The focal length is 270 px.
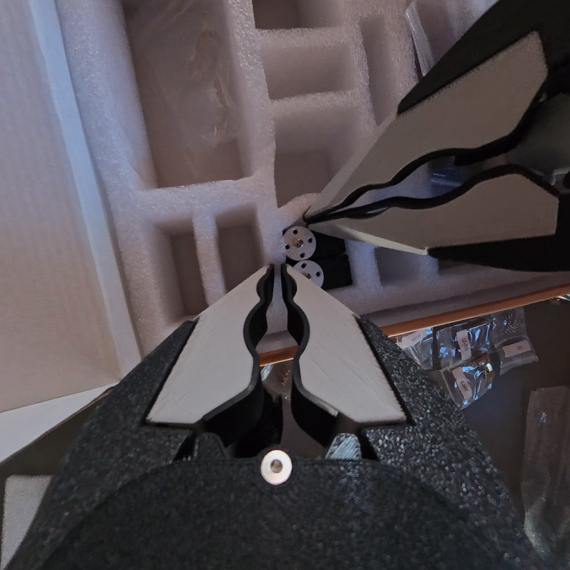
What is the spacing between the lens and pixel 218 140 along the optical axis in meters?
0.188

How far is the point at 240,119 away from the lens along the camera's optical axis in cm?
15.8

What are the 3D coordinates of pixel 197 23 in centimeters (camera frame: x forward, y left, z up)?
(17.8, 5.7, 16.9)

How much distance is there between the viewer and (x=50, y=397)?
11.2 cm

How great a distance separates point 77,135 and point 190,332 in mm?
110

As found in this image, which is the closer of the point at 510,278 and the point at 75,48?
the point at 75,48

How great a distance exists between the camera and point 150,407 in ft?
0.212

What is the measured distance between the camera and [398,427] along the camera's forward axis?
0.062m

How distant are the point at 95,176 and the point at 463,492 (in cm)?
17.1

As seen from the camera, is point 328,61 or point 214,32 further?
point 214,32

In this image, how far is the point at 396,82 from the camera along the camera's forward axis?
6.13 inches

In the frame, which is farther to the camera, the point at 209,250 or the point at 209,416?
the point at 209,250

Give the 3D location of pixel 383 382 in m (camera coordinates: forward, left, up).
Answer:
(0.073, -0.027, -0.027)

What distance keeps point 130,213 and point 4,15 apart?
84 millimetres

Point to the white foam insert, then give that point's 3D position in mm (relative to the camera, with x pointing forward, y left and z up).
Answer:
[182,199], at (141, 53, 44)

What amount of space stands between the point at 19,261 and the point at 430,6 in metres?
0.243

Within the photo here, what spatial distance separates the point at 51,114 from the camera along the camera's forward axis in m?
0.113

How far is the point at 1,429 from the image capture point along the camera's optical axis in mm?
94
